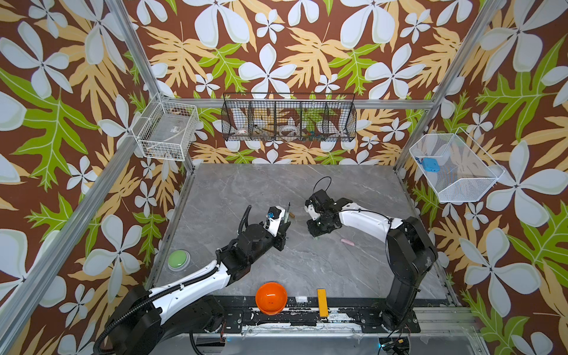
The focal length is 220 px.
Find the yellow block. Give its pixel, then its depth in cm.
(322, 293), 80.9 cm
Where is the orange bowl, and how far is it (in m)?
(271, 298), 0.782 m
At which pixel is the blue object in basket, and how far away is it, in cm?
(430, 164), 87.1 cm
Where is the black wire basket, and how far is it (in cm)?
(251, 116), 98.4 cm
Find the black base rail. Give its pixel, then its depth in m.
(237, 314), 0.767 m
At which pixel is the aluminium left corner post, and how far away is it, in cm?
(145, 69), 82.9 cm
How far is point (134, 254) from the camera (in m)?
0.80
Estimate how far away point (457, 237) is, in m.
0.83
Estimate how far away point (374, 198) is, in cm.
110.3
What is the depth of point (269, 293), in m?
0.80
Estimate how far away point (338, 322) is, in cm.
76.3
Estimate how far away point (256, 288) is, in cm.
82.5
